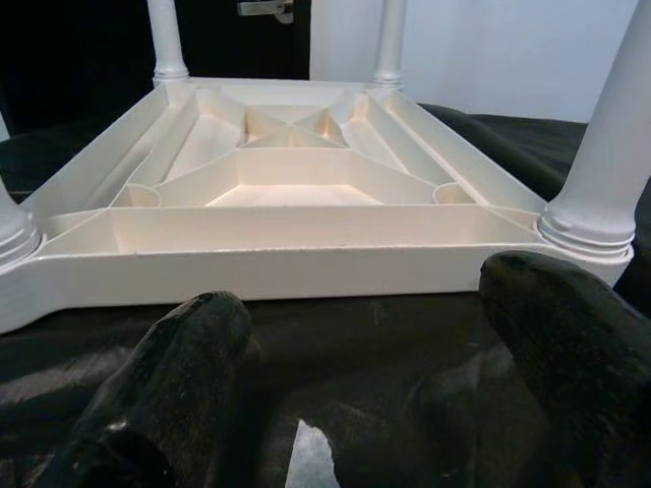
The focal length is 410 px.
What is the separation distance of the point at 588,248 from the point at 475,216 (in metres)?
0.066

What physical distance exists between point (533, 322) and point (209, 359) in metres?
0.062

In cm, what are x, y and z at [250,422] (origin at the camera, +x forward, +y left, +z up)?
(15.5, 2.9, -6.8)

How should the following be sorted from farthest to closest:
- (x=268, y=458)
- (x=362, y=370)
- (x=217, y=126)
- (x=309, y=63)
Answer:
(x=309, y=63), (x=217, y=126), (x=362, y=370), (x=268, y=458)

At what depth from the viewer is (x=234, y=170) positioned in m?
0.339

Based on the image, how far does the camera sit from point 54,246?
0.639ft

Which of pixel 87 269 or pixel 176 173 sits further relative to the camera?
pixel 176 173

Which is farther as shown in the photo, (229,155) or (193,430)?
(229,155)

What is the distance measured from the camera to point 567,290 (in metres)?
0.074

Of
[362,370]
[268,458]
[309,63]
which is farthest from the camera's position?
[309,63]

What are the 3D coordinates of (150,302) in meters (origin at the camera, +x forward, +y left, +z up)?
(0.203, 0.087, -0.030)

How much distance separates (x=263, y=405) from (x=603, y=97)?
0.223 m

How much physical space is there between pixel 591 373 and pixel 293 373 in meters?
0.130

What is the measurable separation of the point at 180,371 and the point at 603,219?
22.5 cm

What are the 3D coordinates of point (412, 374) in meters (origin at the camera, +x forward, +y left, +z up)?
(0.184, -0.038, -0.060)

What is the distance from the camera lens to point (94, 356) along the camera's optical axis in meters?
0.173

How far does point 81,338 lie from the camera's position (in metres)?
0.181

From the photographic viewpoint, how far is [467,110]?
0.708 meters

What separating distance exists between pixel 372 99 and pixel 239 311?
53.9 centimetres

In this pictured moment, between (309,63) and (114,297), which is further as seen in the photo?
(309,63)

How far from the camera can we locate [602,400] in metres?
0.062

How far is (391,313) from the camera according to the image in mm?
220

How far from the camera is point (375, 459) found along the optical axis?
14.8cm
